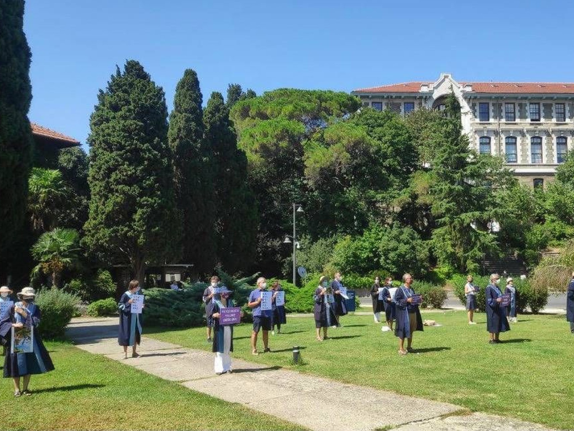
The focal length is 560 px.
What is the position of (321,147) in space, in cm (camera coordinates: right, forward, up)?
(281, 4620, 558)

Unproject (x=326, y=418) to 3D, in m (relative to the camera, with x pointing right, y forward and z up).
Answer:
(0.52, 7.39, -2.66)

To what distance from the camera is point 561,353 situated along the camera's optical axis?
12160 mm

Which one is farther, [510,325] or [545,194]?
[545,194]

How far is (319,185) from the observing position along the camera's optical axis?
4711cm

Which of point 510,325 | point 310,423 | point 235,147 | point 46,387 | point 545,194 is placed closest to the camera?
point 310,423

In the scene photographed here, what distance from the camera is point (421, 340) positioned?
1500cm

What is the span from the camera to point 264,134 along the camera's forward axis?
47023 millimetres

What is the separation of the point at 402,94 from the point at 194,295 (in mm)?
55177

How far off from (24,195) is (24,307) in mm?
13199

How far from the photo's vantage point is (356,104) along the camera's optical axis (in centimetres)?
5347

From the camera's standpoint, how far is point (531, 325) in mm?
18693

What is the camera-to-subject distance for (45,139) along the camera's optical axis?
1336 inches

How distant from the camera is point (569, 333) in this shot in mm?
15903

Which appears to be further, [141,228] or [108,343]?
[141,228]

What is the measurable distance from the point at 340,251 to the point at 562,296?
14771 millimetres

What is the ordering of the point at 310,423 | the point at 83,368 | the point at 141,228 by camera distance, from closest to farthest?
the point at 310,423
the point at 83,368
the point at 141,228

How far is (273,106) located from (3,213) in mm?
32254

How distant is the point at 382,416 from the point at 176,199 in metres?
29.7

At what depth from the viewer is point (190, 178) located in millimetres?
37409

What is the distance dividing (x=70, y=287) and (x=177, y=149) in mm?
11906

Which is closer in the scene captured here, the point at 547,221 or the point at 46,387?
the point at 46,387

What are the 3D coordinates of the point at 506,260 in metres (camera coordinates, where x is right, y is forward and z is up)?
(19.35, 49.81, -3.95)
